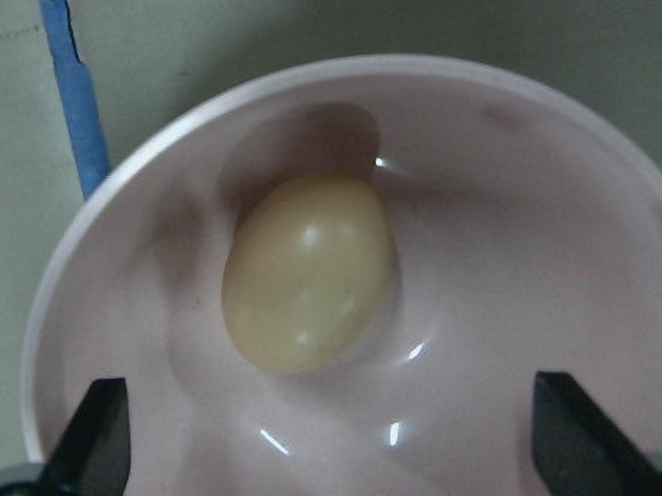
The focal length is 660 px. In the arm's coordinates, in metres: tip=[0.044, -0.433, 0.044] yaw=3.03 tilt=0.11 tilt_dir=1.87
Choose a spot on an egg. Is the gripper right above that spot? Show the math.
Egg: pixel (309, 263)
Where the gripper would land: (320, 368)
Offset right in the picture ≈ -0.002 m
Offset up in the picture ≈ 0.029 m
Picture right, in the arm's axes = (cos(yaw), sin(yaw)) = (cos(3.03), sin(3.03)) = (-0.994, 0.111)
Picture up, in the arm's axes = (-sin(yaw), cos(yaw)) = (-0.111, -0.994)
Move = offset right × picture right + offset up × picture up = -0.002 × (-0.994, 0.111) + 0.029 × (-0.111, -0.994) = (-0.001, -0.029) m
Goal = tip + move = (0.044, -0.433) + (-0.001, -0.029) = (0.043, -0.462) m
Distance to move = √((-0.001)² + (-0.029)²) = 0.029 m
Lined up (within 0.02 m)? 0.029 ≥ 0.02, so no
